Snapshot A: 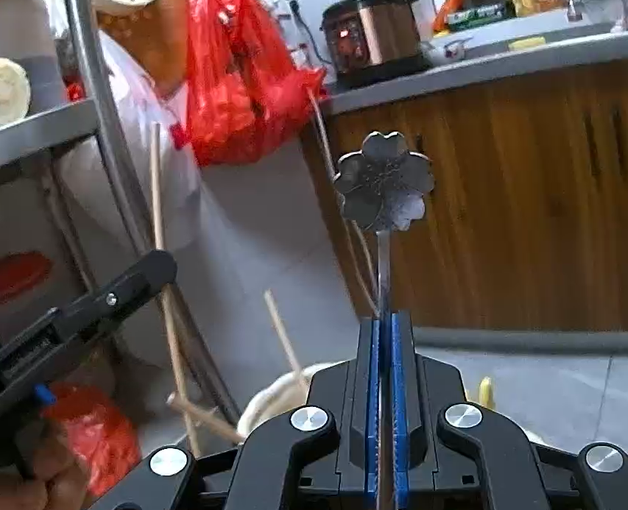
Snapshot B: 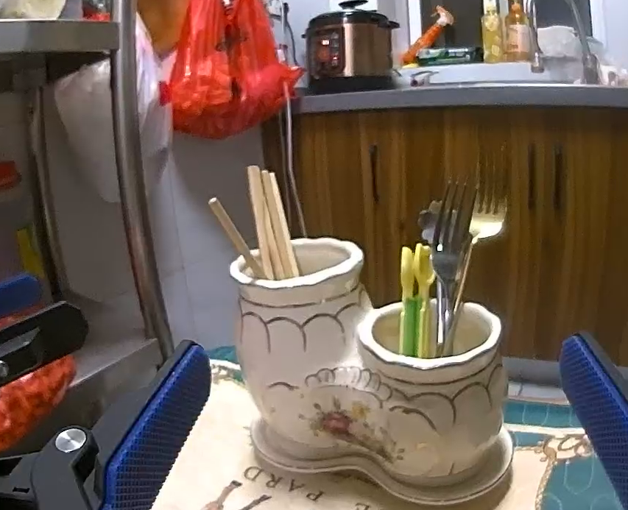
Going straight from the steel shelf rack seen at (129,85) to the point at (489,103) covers 76.5 cm.
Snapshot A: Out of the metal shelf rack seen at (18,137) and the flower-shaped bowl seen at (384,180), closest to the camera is the flower-shaped bowl.
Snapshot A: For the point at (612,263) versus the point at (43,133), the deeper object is the point at (612,263).
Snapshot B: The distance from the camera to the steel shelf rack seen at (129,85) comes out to 53.1 cm.
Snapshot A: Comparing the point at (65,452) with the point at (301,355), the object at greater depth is the point at (301,355).
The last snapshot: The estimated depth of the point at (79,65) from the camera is 58.8 cm.
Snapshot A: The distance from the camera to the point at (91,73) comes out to 46.6 cm.
